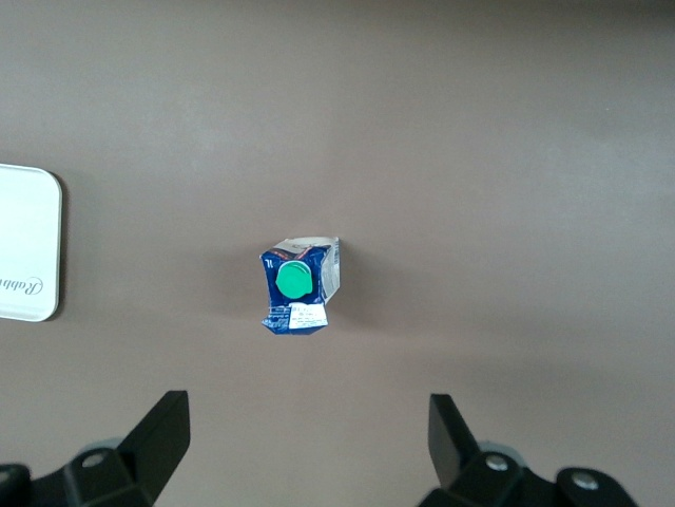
Exceeds 0.02 meters in width: the green cap at (293, 279)?
(A) No
(B) Yes
B
